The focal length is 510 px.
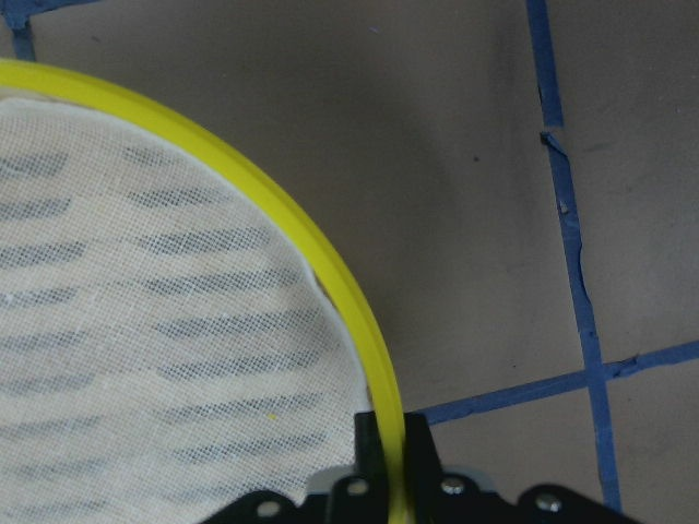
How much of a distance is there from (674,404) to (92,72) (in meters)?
0.346

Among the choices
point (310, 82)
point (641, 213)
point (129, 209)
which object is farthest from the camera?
point (641, 213)

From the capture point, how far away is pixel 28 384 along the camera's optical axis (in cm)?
16.5

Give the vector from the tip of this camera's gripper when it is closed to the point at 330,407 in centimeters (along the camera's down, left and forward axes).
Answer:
(-1.0, 1.9, 0.7)

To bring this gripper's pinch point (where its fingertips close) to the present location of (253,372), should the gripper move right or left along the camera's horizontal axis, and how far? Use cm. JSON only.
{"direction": "left", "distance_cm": 4.4}

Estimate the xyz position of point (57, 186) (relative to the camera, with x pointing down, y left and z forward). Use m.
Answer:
(-0.023, 0.090, 0.154)

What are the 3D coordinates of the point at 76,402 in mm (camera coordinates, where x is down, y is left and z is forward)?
(46, 91, 167)

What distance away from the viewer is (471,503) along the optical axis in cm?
10.7

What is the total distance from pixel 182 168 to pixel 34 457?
108 mm

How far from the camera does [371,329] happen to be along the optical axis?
0.136 m

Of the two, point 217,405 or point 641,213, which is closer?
point 217,405

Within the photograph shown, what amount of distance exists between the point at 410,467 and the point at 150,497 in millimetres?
95

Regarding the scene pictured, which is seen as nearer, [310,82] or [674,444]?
[310,82]

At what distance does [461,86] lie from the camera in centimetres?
25.0

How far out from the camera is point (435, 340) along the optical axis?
264 millimetres

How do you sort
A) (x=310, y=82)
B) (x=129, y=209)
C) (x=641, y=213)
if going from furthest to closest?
1. (x=641, y=213)
2. (x=310, y=82)
3. (x=129, y=209)

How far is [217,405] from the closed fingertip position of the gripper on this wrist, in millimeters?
58

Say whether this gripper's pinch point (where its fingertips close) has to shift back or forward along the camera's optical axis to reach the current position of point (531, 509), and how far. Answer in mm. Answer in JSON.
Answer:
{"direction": "back", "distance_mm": 56}

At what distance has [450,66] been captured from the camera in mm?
248

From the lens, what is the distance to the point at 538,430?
275 mm

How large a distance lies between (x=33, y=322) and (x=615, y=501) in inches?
11.86

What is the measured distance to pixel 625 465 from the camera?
0.925 feet

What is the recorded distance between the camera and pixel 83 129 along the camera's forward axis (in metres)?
0.148

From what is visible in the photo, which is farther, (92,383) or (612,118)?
(612,118)

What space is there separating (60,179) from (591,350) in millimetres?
258

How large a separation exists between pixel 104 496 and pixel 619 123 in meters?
0.280

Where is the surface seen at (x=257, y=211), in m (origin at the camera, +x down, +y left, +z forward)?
(-0.015, 0.029, 0.154)
